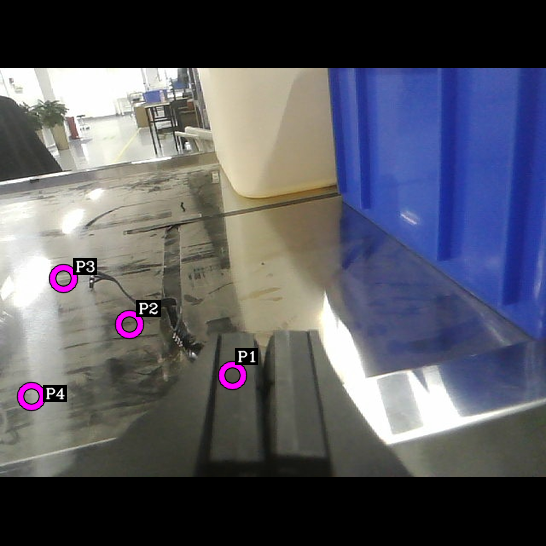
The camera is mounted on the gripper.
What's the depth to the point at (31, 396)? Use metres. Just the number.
0.243

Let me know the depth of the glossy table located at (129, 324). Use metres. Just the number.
0.304

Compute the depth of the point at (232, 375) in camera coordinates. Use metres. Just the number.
0.089

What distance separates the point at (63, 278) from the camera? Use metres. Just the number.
0.396

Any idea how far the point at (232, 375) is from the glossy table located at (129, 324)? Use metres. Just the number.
0.234

